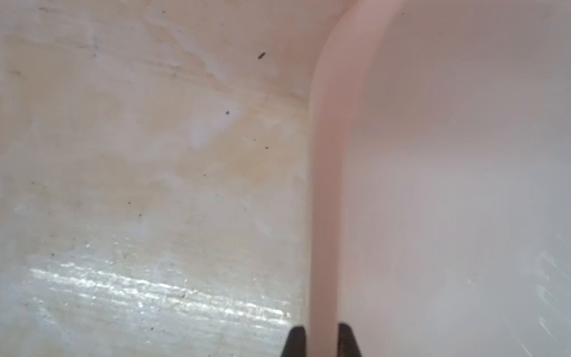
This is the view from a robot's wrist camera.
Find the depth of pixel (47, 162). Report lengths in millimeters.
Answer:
About 149mm.
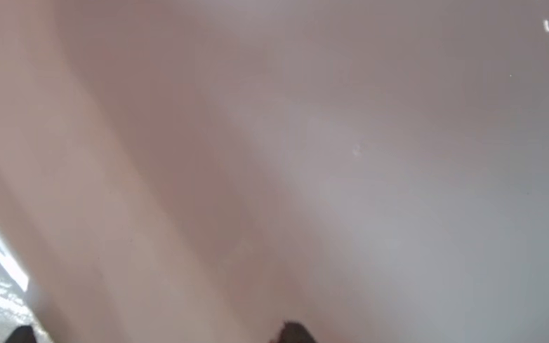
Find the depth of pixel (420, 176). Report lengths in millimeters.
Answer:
About 176mm.
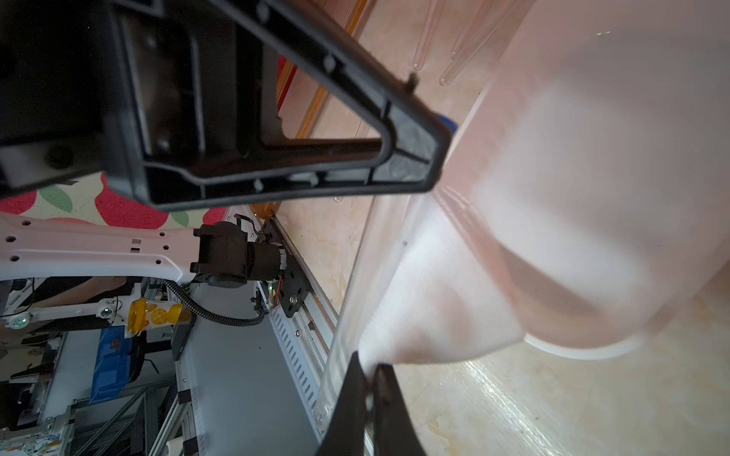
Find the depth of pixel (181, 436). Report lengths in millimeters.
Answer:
About 656mm.
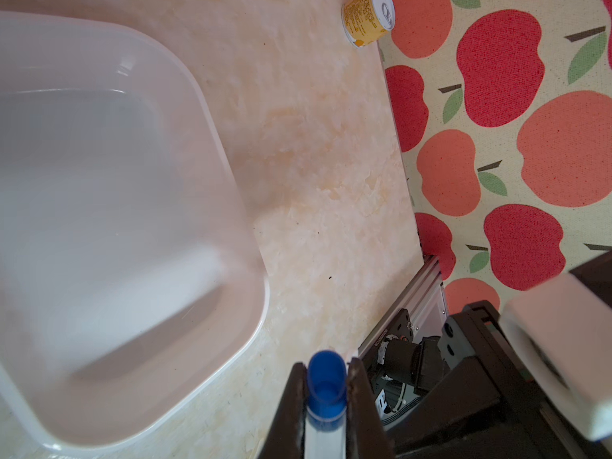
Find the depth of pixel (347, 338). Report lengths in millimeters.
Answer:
About 428mm.
